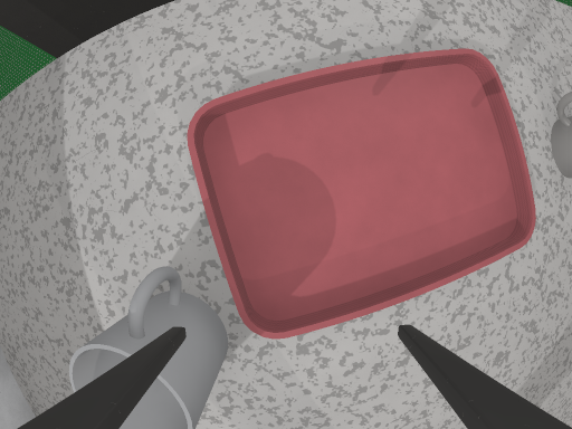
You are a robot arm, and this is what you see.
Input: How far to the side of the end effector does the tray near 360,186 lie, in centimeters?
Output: Probably 5.6 centimeters right.
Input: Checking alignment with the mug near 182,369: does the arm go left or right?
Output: Left, I think.
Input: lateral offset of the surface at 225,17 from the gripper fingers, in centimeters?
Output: Looks like 6.3 centimeters left.
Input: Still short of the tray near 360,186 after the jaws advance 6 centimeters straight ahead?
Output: yes
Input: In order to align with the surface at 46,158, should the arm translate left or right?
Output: left
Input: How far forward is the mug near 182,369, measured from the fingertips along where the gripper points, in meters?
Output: Approx. 0.040 meters.
